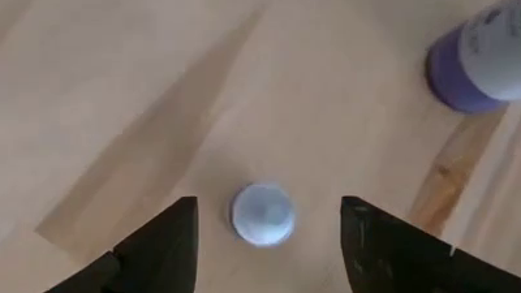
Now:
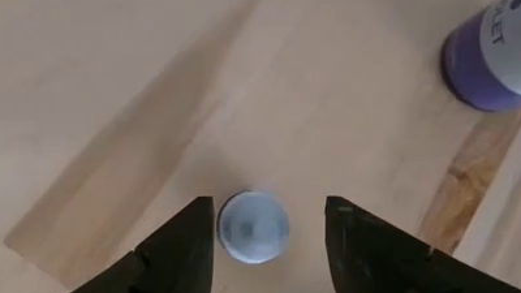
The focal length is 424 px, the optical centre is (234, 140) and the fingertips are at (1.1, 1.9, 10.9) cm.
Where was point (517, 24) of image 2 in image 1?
[491, 37]
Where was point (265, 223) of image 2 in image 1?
[273, 210]
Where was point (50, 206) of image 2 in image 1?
[77, 198]
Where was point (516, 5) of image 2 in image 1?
[489, 21]
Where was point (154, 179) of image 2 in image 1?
[170, 173]
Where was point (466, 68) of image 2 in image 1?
[448, 75]
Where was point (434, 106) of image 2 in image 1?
[420, 108]
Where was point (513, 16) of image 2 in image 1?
[487, 30]
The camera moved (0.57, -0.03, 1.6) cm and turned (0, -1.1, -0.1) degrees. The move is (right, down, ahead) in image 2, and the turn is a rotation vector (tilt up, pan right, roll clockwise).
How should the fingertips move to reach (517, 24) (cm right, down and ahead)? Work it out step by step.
Same point in image 1: (491, 37)
Lens distortion: small
With the camera's turn undone = (491, 37) rotated by (0, 1.1, 0.1) degrees = (502, 36)
Shift in x = 502 - 517 = -15 px
Pixels from centre = 502 - 234 = 268 px
Depth = (focal length * move right - pixels from centre * move ahead) / shift = (424 * 0.57 - 268 * 1.6) / (-15) = (241.68 - 428.8) / (-15) = -187.12 / (-15) = 12.5 cm
Right of the camera ≈ 8.5 cm
Down from the camera ≈ -3.5 cm
From the fingertips = (right, down, depth) - fingertips = (8.5, -3.5, 12.5) - (1.1, 1.9, 10.9) = (7.4, -5.4, 1.6) cm
Would the fingertips close on that exact spot? no
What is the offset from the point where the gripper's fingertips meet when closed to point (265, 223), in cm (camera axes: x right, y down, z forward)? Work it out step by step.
Same point in image 1: (273, 210)
Lens distortion: small
With the camera's turn undone = (273, 210) rotated by (0, 1.1, 0.1) degrees = (281, 210)
Shift in x = 281 - 265 = 16 px
Pixels from centre = 281 - 234 = 47 px
Depth = (focal length * move right - pixels from centre * move ahead) / shift = (424 * 0.57 - 47 * 1.6) / 16 = (241.68 - 75.2) / 16 = 166.48 / 16 = 10.4 cm
Right of the camera = (x - centre x) * depth / focal length = (265 - 234) * 10.4 / 424 = 0.8 cm
Down from the camera = (y - centre y) * depth / focal length = (223 - 140) * 10.4 / 424 = 2.0 cm
From the fingertips = (right, down, depth) - fingertips = (0.8, 2.0, 10.4) - (1.1, 1.9, 10.9) = (-0.3, 0.1, -0.5) cm
Would the fingertips close on that exact spot? yes
